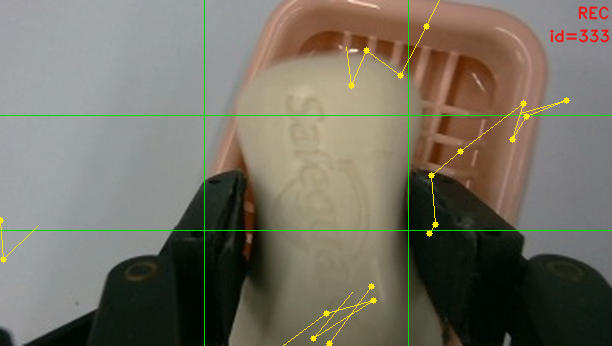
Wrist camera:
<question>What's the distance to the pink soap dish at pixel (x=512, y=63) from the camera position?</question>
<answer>11.1 centimetres.</answer>
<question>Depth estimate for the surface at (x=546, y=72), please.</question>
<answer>10.8 centimetres.</answer>
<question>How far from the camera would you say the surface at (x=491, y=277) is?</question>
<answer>7.0 centimetres.</answer>
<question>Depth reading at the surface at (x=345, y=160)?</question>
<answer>8.2 centimetres.</answer>
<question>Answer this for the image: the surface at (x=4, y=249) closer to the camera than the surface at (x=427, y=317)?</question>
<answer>No.</answer>
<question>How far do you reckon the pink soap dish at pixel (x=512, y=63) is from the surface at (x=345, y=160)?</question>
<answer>6.3 centimetres.</answer>
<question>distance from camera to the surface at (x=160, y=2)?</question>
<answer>18.5 centimetres.</answer>
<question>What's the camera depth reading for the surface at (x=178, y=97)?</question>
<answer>17.2 centimetres.</answer>
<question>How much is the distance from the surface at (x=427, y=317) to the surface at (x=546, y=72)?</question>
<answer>7.3 centimetres.</answer>
